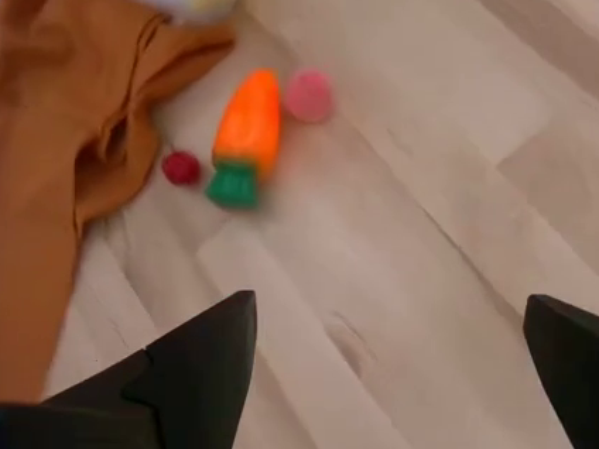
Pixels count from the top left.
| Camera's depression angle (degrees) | 68 |
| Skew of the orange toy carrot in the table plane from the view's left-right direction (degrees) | 75 |
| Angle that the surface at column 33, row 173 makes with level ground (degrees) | 9 |
